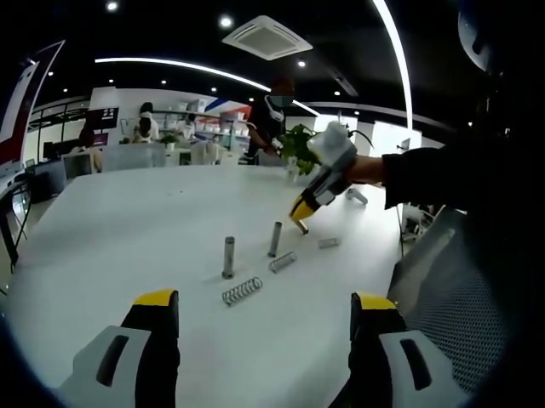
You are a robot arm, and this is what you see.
**Question:** From the camera's viewpoint, is the surface at <245, 109> closer in than the surface at <169, 141>?
**Answer:** Nope

**Question:** Depth of the surface at <262, 165> from the viewer? Roughly is fine.
**Answer:** About 1.7 m

**Question:** Between the surface at <262, 165> and the surface at <245, 109>, how far is it? Roughly is fine.
**Answer:** About 4.6 m

**Question:** is the surface at <161, 234> more distant from the lens than the surface at <213, 101>
**Answer:** Nope

**Question:** Next: the surface at <226, 251> or the surface at <222, 152>, which is closer to the camera?
**Answer:** The surface at <226, 251>

**Question:** need distance the surface at <169, 141> to the surface at <213, 101>
Roughly is fine.
**Answer:** About 2.7 m

